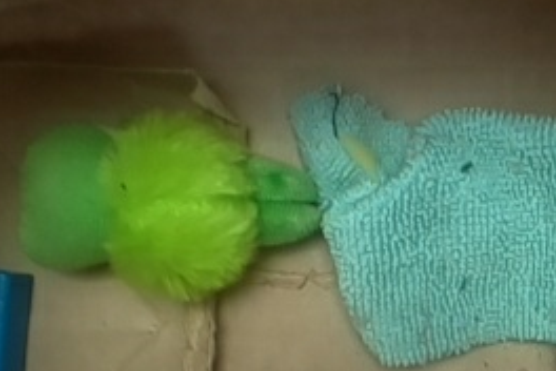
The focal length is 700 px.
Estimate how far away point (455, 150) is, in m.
0.189
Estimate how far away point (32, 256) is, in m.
0.185
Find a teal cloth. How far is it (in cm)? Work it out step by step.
Position in the image: (498, 226)
Opposite edges: (506, 339), (534, 118)
Size in pixels = √((534 - 506)² + (339 - 118)²) = 223 px
Actual size ≈ 6.3 cm
Depth = focal length × actual size / size in pixels = 700 × 6.3 / 223 = 19.8 cm
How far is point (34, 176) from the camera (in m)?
0.177
